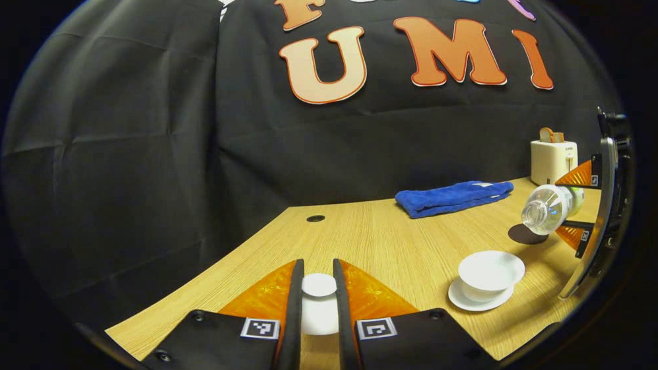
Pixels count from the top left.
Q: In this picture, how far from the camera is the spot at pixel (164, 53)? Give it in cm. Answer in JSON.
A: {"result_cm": 41.3}
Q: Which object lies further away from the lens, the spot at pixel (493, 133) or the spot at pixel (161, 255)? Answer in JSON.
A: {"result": "spot at pixel (493, 133)"}
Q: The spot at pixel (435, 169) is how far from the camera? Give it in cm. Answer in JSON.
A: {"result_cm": 64.6}
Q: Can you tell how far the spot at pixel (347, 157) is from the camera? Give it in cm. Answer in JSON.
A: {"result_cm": 72.0}
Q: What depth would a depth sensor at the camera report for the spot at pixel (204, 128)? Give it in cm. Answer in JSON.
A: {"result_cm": 61.4}
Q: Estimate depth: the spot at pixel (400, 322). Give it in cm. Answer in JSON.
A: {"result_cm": 6.8}
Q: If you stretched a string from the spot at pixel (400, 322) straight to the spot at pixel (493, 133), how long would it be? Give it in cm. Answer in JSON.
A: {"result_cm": 74.7}
